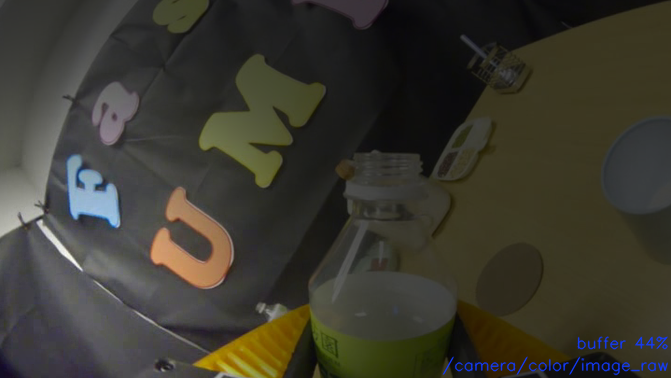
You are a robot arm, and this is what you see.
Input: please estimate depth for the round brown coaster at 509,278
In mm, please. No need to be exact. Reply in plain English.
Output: From where the picture was taken, the round brown coaster at 509,278 is about 299 mm away.
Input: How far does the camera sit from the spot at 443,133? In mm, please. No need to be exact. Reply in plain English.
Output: Relative to the camera, the spot at 443,133 sits at a depth of 771 mm.
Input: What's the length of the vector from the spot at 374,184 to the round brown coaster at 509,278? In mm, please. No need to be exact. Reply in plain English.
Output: From the spot at 374,184 to the round brown coaster at 509,278 it is 296 mm.
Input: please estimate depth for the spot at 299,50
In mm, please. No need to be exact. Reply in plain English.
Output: The distance from the camera to the spot at 299,50 is 785 mm.
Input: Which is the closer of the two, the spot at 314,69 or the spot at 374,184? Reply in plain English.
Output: Checking the spot at 314,69 against the spot at 374,184, the one with less depth is the spot at 374,184.
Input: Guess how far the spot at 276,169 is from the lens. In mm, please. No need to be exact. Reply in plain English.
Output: From the lens, the spot at 276,169 is about 836 mm away.
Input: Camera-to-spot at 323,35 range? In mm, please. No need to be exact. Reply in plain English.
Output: The spot at 323,35 appears at a camera distance of 764 mm.
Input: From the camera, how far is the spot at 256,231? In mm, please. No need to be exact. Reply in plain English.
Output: The z-distance from the camera to the spot at 256,231 is 862 mm.
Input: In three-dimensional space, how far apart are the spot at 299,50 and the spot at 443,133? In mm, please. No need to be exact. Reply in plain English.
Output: The distance separating the spot at 299,50 and the spot at 443,133 is roughly 498 mm.
